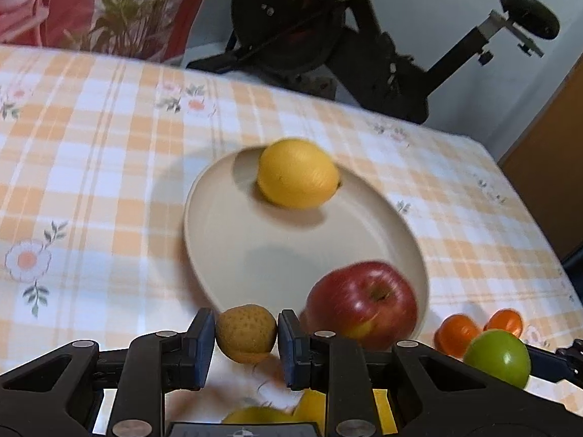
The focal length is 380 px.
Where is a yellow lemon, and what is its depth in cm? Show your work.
Location: (296, 180)
Endpoints: (257, 169), (341, 180)
Size in the image = √((341 − 257)² + (180 − 169)²) = 85 px
Real size ≈ 6.6 cm
Distance = focal length × real size ÷ size in the image = 380 × 6.6 ÷ 85 = 29.5 cm
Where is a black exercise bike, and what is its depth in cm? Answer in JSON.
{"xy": [354, 11], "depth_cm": 108.0}
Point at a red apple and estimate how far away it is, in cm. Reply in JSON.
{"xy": [361, 298], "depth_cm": 20.3}
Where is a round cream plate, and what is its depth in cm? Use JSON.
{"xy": [221, 240], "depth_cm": 26.8}
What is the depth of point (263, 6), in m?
1.24
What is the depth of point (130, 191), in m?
0.28
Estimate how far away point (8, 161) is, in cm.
25.4
